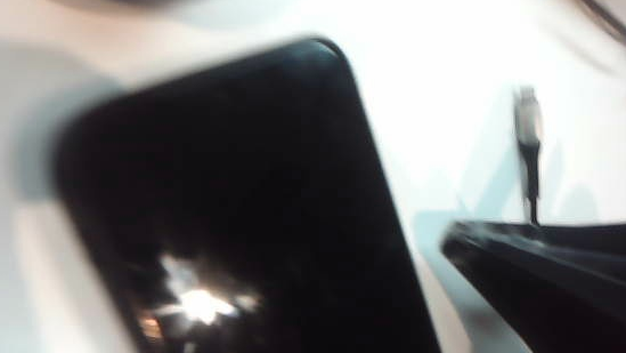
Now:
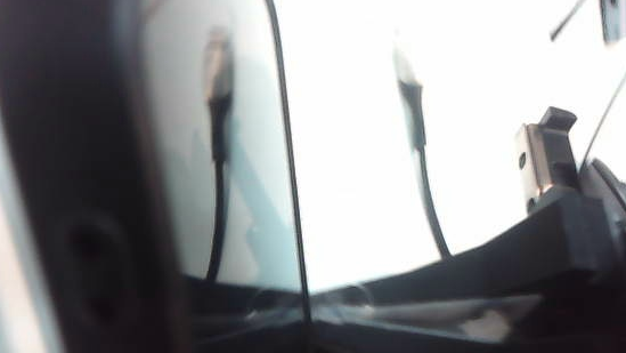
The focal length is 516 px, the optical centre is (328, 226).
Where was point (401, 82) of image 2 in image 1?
[521, 143]
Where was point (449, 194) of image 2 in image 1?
hidden
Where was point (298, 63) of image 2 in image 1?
[457, 126]
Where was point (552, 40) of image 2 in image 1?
out of view
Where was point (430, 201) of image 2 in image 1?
hidden
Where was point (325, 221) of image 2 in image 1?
hidden
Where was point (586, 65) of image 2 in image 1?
out of view
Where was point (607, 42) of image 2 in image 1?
out of view
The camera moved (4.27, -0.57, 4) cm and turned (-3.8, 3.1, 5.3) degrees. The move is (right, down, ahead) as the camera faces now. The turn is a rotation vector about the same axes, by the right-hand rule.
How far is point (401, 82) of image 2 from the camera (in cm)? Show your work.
In image 1: (521, 143)
Lens distortion: small
With the camera's turn undone = (521, 143) rotated by (3.8, -3.1, -5.3) degrees = (482, 93)
Disparity in x = 482 - 401 = 81 px
Pixels from centre = 482 - 328 = 154 px
Depth = (focal length * move right - pixels from centre * move ahead) / disparity = (516 * 4.27 - 154 * 4) / 81 = (2203.32 - 616) / 81 = 1587.32 / 81 = 19.6 cm
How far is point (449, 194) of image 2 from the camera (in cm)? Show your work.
In image 1: hidden, so can't triangulate
Depth ~ 22.8 cm
